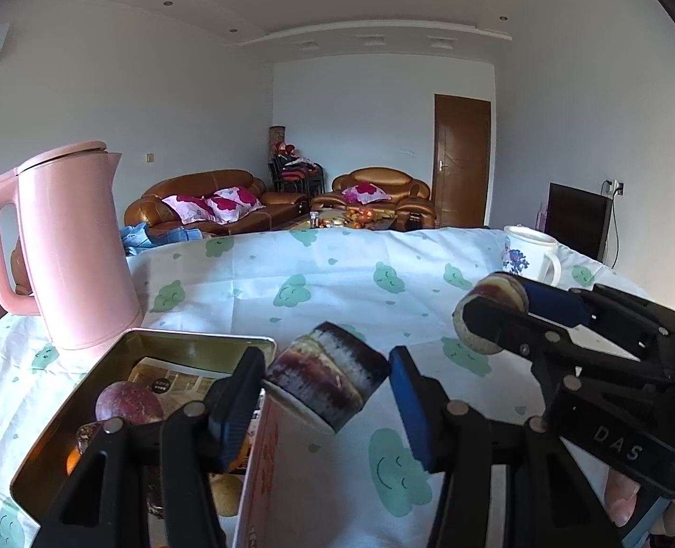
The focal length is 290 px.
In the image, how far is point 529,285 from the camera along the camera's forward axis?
13.5 centimetres

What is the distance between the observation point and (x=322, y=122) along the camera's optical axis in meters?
4.089

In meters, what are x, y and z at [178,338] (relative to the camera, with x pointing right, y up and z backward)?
(-0.137, -0.056, -0.219)

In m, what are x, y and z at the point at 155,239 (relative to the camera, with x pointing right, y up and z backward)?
(-0.901, 0.175, -1.224)

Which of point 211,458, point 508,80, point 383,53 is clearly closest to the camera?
point 211,458

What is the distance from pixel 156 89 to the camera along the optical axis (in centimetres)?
204.6

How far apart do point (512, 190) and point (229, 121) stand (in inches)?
148.27

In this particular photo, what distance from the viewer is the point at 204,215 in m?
2.210

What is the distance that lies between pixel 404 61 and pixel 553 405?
4806mm

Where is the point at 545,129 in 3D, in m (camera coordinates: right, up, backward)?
(2.008, 1.387, -1.975)

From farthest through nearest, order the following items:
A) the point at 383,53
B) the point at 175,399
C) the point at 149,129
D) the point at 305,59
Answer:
the point at 305,59 → the point at 383,53 → the point at 149,129 → the point at 175,399

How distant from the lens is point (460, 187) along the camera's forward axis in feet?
12.953

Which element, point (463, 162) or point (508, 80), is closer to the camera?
point (508, 80)

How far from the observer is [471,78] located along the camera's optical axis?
10.724 ft

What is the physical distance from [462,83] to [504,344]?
471.6 cm

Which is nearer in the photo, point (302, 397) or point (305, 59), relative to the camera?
point (302, 397)

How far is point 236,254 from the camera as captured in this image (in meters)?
0.407

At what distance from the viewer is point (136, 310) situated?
29.3 centimetres

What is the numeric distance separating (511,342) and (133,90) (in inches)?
123.57

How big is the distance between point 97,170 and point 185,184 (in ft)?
8.967

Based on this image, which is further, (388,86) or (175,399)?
(388,86)

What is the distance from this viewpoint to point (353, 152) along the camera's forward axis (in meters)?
4.149

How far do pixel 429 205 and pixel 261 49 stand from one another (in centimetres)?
337.9
